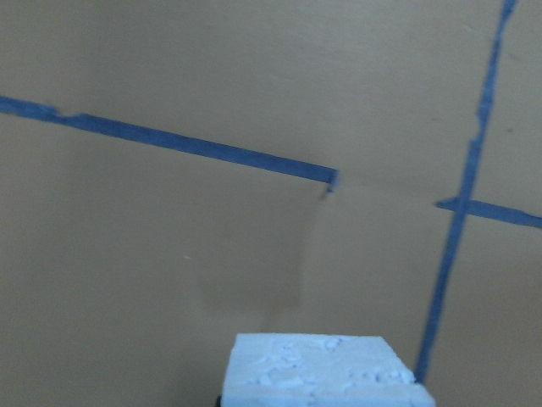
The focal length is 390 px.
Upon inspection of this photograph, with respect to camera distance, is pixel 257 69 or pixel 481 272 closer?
pixel 257 69

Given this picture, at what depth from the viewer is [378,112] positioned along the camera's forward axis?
27.4 centimetres

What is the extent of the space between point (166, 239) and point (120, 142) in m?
0.07

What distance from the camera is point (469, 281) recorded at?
0.29 metres

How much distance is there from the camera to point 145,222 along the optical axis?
0.26 m

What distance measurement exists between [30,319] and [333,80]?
0.25 meters

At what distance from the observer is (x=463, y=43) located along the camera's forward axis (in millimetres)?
282

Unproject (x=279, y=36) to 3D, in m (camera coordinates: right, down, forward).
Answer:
(0.005, -0.112, 0.264)

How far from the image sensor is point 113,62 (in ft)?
0.82

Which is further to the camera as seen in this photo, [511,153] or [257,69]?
[511,153]

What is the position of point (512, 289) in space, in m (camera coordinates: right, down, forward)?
(0.183, 0.066, 0.297)

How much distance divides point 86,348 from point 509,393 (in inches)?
12.33

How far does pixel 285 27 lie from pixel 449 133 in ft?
0.45

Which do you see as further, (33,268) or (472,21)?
(472,21)

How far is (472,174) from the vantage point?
0.28 metres

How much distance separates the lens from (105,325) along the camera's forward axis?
0.841ft

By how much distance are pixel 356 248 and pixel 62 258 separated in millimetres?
195

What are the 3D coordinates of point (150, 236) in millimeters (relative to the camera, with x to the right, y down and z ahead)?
(-80, 23, 257)

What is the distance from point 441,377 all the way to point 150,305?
21.8cm

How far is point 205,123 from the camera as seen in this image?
0.851 ft

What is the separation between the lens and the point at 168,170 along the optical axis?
0.842 ft
